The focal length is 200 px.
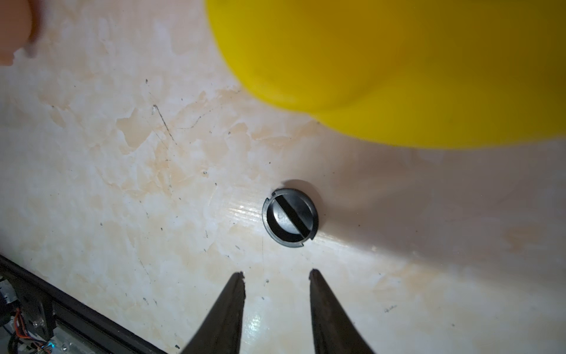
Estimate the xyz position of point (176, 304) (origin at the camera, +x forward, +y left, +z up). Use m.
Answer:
(0.194, 0.097, -0.123)

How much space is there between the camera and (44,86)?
0.681 feet

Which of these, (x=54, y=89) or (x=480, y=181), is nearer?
(x=480, y=181)

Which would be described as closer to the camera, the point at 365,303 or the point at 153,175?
the point at 365,303

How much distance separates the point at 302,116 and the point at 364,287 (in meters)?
0.109

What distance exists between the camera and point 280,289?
5.86 inches

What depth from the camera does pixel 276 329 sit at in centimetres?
15.6

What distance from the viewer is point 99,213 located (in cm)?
21.2

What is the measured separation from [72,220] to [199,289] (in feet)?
0.608

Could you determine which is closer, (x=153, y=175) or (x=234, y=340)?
(x=234, y=340)

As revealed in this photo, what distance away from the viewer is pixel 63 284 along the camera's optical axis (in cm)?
26.9

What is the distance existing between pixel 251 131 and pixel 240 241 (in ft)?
0.260

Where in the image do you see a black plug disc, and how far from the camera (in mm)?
(290, 219), 131 mm

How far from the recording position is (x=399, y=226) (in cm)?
11.3

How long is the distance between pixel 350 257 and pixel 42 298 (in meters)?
0.425

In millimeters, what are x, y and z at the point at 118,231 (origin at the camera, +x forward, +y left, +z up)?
(206, 164, -60)

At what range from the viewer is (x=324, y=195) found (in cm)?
12.5

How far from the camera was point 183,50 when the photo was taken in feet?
0.469
